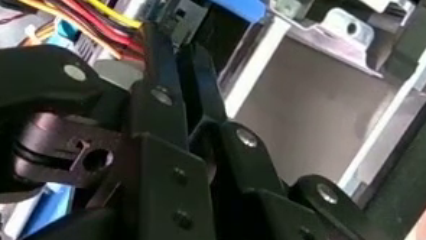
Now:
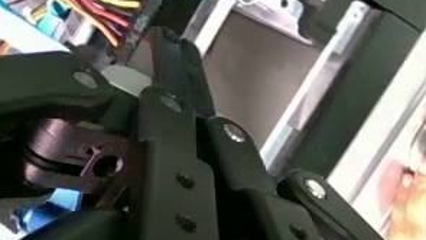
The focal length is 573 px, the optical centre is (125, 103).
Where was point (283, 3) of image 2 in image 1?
[351, 28]
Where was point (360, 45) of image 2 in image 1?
out of view
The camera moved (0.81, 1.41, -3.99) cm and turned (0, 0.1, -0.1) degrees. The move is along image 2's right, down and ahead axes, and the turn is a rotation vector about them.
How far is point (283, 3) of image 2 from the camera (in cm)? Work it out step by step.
Match in image 1: (351, 28)
Lens distortion: small
Without the rotation = (351, 28) rotated by (0, -0.1, 0.1) degrees = (350, 28)
Disparity in x = 350 - 283 = 67 px
Pixels from centre = 350 - 125 = 225 px
Depth = (focal length · move right - pixels from centre · move ahead) / disparity = (573 · 0.81 - 225 · (-3.99)) / 67 = (464.13 - (-897.75)) / 67 = 1361.88 / 67 = 20.3 cm
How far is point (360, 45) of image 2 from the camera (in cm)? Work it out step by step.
Match in image 1: out of view, so can't triangulate
Estimated depth ≈ 20.0 cm
